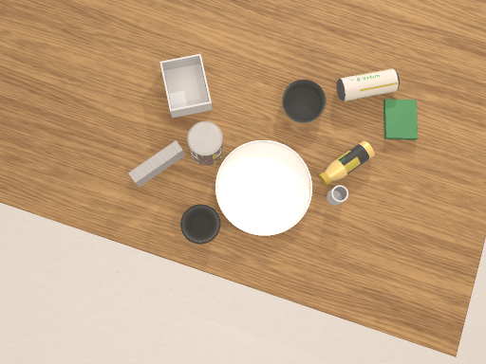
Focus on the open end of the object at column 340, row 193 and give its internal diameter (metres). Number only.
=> 0.030
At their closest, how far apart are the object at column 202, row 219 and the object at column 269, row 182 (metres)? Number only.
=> 0.017
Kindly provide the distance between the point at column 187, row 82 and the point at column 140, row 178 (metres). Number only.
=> 0.260
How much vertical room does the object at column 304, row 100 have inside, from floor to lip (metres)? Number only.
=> 0.032
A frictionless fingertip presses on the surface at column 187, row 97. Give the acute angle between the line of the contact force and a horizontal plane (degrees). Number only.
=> 90
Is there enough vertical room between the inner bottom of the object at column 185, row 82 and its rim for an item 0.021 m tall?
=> yes
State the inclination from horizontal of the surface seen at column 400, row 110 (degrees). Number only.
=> 0
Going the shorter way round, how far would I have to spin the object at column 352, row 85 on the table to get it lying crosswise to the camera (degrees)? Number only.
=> 12
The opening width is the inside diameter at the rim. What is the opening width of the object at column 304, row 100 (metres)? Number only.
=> 0.096
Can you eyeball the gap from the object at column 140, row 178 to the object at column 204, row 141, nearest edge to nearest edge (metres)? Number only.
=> 0.014
